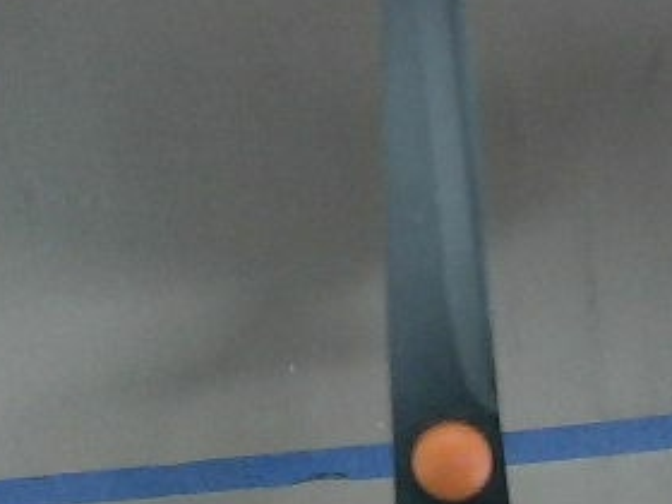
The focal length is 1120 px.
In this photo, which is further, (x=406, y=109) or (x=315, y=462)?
(x=315, y=462)

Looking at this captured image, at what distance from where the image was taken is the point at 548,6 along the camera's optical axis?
11.09 inches

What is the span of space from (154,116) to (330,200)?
1.95 inches

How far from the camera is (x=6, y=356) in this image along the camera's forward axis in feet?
1.014

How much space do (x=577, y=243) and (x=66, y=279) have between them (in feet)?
0.446

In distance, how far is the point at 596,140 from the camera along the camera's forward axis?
0.287m

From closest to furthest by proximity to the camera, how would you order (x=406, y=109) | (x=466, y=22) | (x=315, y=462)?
(x=406, y=109) < (x=466, y=22) < (x=315, y=462)

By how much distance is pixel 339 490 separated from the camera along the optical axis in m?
0.310

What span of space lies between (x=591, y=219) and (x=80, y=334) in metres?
0.140

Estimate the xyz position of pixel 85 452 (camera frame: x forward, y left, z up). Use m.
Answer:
(0.313, 0.070, -0.056)

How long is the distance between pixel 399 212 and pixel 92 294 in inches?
7.11

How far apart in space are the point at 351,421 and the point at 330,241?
0.165 ft

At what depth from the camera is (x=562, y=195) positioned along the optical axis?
29.0cm

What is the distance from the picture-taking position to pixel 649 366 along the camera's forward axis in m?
0.297

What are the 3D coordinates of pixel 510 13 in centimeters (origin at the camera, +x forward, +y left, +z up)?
(28.3, -4.3, 5.9)

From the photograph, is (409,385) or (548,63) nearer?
(409,385)

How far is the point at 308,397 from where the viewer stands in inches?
12.03

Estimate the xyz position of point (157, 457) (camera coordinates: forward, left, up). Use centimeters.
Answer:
(31.2, 5.0, -5.7)

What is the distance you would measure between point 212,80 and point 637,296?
0.123 m

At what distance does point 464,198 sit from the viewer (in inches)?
5.47

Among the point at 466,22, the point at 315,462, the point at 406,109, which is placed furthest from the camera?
the point at 315,462

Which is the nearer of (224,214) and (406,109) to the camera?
(406,109)

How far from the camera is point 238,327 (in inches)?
11.93
